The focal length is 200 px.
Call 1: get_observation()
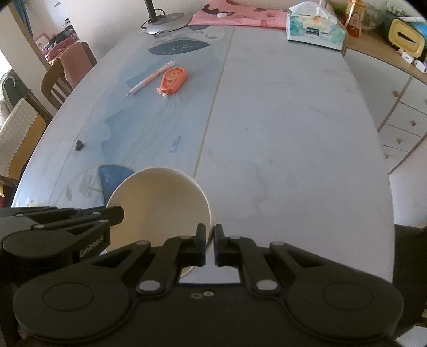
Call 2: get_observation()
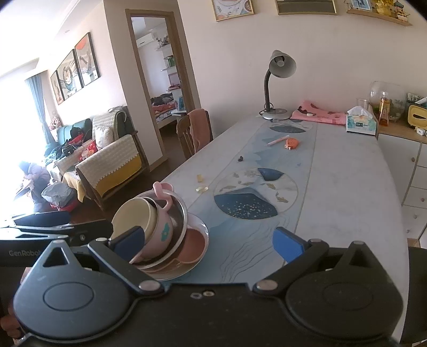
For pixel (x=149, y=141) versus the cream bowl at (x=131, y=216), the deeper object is pixel (x=149, y=141).
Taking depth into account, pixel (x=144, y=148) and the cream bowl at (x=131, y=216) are 218.9 cm apart.
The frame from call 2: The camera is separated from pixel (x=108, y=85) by 206.5 cm.
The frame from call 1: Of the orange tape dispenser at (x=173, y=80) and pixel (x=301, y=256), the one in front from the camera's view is pixel (x=301, y=256).
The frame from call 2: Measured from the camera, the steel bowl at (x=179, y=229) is 38.1 cm away.
